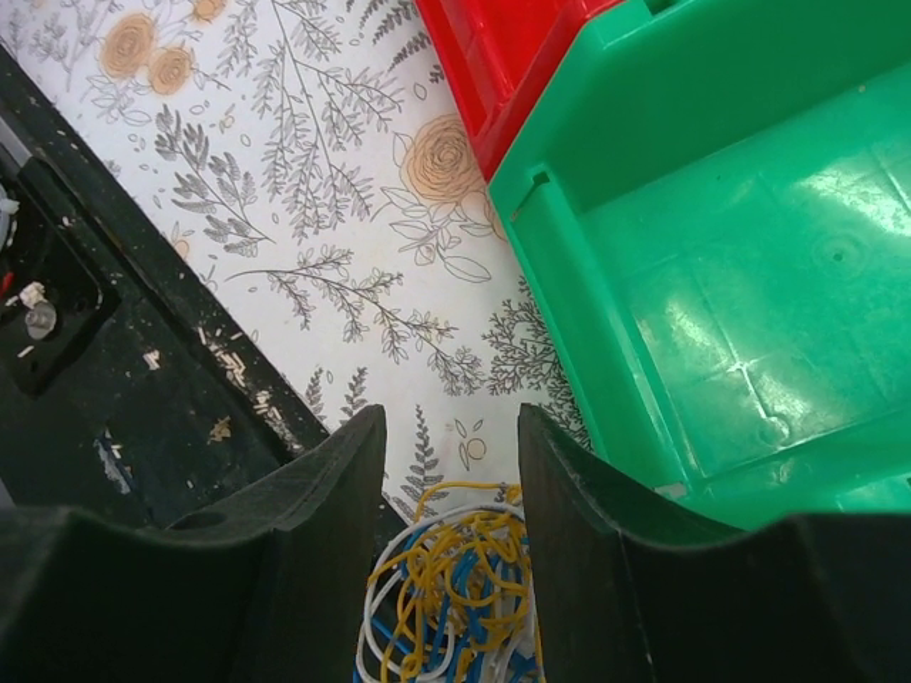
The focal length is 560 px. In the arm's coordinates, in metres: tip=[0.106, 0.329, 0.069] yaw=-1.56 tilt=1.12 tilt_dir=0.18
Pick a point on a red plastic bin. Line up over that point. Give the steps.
Red plastic bin: pixel (501, 49)
Where the gripper would land: (503, 433)
Error right in the image ≈ 0.015 m
Error up in the image ≈ 0.112 m
Image right, in the arm's axes = (cos(yaw), sin(yaw)) = (cos(-1.56), sin(-1.56)) = (0.011, -1.000)
Image up, in the arm's axes = (-sin(yaw), cos(yaw)) = (1.000, 0.011)
Move = error right × image right + error up × image up = 0.015 × (0.011, -1.000) + 0.112 × (1.000, 0.011) = (0.112, -0.014) m
Target = tip + move = (0.106, 0.329) + (0.112, -0.014) = (0.218, 0.315) m
Distance to move = √(0.112² + (-0.014)²) = 0.113 m
Lined up to begin with (within 0.02 m)? 0.113 ≥ 0.02, so no
